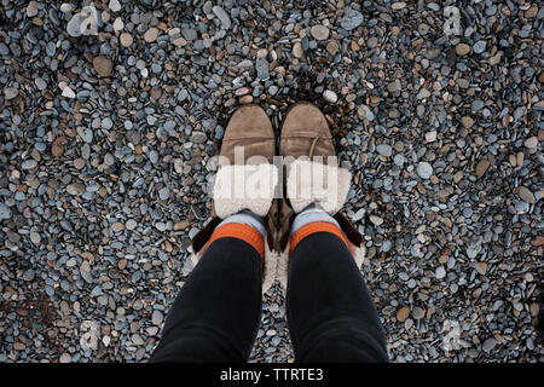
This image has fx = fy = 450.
What's the brown suede boot at (x=306, y=174)'s width?
A. 0.176 m
B. 0.095 m
B. 0.095 m
What does the cream shearling cuff at (x=244, y=189) measure across?
A. 0.194 m
B. 0.092 m
B. 0.092 m
What is the distance between the cream shearling cuff at (x=244, y=189) and the brown suede boot at (x=306, y=174), measured point to point?
A. 0.066 m
B. 0.131 m
C. 0.093 m
C. 0.093 m
Please report the distance between the lens and the cream shearling cuff at (x=244, y=189).
A. 0.630 m
B. 0.355 m
C. 0.200 m
D. 0.113 m
A. 0.630 m
please estimate depth for the boot's fur lining at (x=317, y=185)
A. 0.455 m
B. 0.323 m
C. 0.641 m
D. 0.902 m
C. 0.641 m
